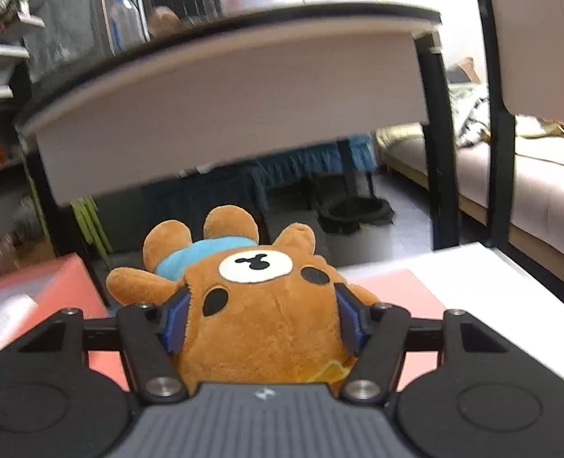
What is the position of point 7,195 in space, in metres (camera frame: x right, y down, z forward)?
(-1.970, -0.214, 1.833)

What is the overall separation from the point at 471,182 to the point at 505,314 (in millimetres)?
883

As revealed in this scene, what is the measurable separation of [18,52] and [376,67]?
5.414 ft

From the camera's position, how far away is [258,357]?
0.10m

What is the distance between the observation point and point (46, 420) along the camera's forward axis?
0.130 ft

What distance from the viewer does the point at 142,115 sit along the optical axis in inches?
18.05

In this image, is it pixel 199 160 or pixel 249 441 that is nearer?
pixel 249 441

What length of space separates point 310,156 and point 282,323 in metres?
1.74

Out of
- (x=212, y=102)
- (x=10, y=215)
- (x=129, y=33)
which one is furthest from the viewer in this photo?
(x=10, y=215)

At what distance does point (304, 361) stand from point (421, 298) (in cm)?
22.6

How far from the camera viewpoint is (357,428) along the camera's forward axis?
0.05 meters

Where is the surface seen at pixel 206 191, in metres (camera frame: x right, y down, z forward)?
(-0.255, -0.126, 1.120)

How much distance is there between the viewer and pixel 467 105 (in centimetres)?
106.9

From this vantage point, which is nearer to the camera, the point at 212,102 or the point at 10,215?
the point at 212,102

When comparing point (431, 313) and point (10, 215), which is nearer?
point (431, 313)

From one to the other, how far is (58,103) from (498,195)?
24.80 inches

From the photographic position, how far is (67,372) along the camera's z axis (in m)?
0.05

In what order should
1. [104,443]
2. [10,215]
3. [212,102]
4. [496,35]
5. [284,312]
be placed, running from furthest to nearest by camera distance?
[10,215], [212,102], [496,35], [284,312], [104,443]

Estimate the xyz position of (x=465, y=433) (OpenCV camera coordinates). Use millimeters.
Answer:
(31, 34, 42)

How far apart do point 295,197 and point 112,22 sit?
1605 millimetres

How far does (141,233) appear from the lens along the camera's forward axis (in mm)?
1778

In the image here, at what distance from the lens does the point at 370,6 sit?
0.37m

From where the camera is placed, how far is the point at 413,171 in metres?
1.57
